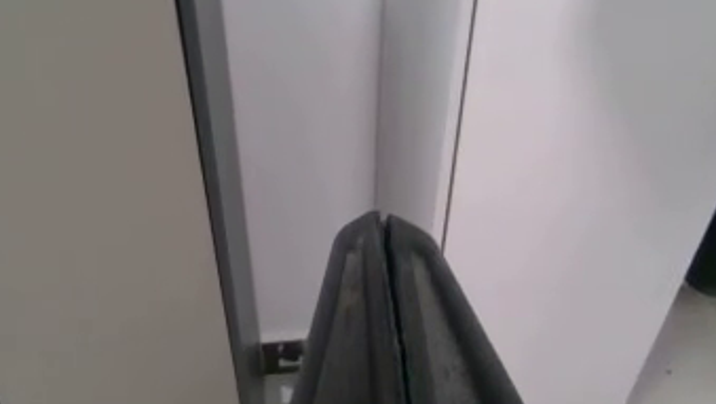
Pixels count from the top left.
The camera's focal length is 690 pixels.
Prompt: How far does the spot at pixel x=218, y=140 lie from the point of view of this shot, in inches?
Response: 19.0

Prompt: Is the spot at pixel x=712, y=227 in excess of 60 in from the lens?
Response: no

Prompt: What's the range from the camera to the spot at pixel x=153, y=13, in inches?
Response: 16.0

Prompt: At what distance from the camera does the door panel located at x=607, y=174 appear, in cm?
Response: 53.2

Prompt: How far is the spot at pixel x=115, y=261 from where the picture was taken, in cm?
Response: 51.8

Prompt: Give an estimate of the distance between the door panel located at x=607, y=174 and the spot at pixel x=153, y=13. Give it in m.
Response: 0.338

